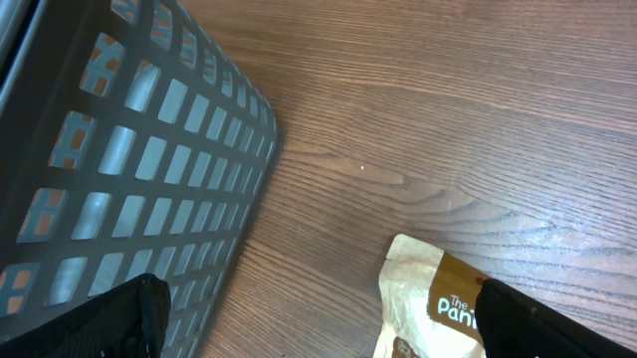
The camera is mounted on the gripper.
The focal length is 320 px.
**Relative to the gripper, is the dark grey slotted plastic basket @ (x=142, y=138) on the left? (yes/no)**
Yes.

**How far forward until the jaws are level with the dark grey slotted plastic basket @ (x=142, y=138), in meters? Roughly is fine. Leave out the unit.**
0.10

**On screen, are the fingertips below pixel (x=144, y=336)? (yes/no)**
No.

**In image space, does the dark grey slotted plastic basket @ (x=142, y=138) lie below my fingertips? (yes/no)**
No.

